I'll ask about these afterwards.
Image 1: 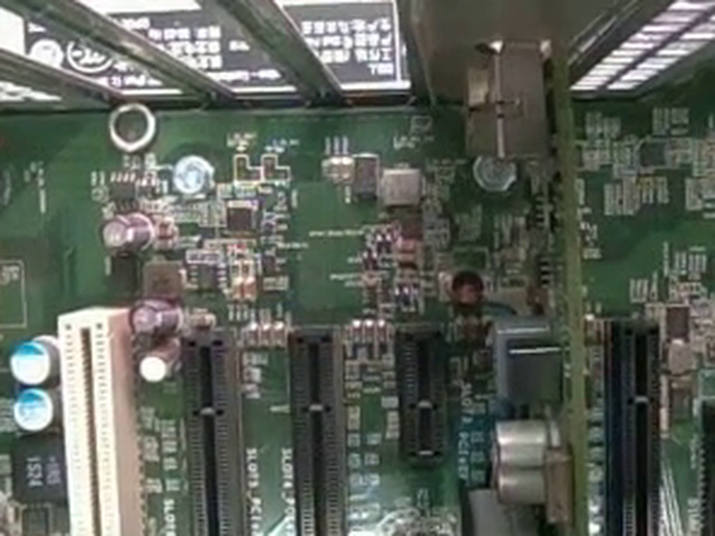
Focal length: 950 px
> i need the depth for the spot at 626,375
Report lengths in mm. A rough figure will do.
175
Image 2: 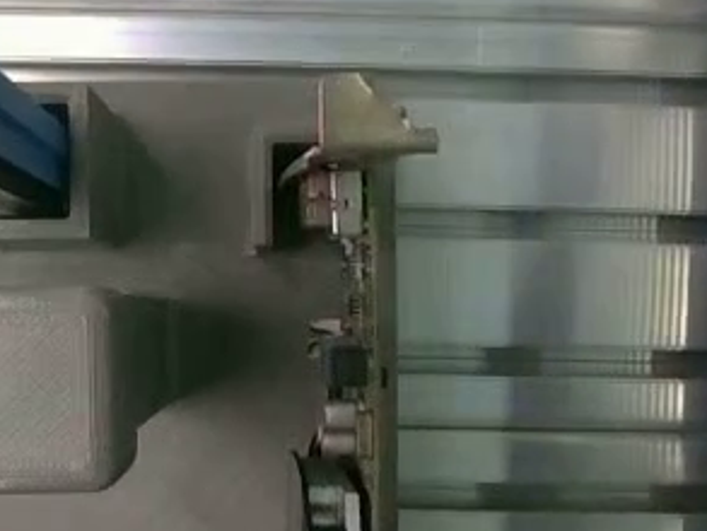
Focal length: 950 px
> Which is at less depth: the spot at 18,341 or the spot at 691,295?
spot at 18,341
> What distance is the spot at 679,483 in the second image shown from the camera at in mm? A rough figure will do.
280
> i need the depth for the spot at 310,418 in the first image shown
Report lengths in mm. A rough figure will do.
187
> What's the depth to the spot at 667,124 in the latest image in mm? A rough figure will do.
285
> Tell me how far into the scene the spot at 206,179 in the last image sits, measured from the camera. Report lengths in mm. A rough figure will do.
270
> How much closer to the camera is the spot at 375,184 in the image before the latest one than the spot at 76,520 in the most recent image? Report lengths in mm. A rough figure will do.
77
